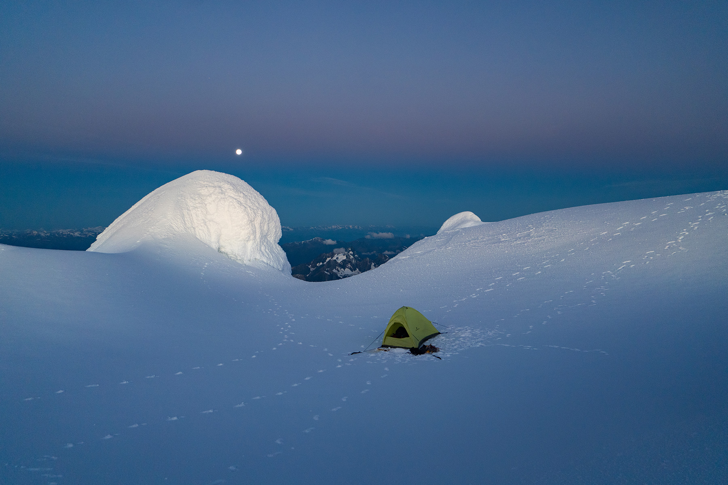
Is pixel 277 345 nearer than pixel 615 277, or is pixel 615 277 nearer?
pixel 277 345

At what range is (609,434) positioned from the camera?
6.62 metres

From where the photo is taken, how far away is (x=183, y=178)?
112ft

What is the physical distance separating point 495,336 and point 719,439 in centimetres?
800

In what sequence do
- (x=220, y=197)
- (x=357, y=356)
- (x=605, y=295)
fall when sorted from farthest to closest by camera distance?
1. (x=220, y=197)
2. (x=605, y=295)
3. (x=357, y=356)

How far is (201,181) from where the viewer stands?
1321 inches

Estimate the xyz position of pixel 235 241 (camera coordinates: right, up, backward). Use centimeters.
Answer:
(-1272, 6, -3284)

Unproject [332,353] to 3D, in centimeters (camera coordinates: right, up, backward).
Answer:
(-129, -451, -1351)

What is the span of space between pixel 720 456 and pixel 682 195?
102 feet

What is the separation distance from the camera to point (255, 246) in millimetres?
34375

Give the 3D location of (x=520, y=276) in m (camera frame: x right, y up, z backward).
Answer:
(10.12, -2.21, -21.45)

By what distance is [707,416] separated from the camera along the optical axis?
6641 millimetres

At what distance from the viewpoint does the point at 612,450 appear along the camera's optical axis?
241 inches

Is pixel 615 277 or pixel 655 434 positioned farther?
pixel 615 277

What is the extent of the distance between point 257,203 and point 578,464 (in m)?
34.6

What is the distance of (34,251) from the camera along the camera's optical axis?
16844mm

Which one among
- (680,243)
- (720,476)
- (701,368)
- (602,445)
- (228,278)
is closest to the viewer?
(720,476)

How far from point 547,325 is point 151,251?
25.9 m

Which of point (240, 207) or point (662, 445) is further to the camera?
point (240, 207)

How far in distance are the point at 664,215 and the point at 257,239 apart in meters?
34.8

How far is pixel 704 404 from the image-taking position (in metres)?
7.08

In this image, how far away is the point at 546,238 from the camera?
26.8 meters

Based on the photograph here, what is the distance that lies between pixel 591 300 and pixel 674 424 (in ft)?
34.4
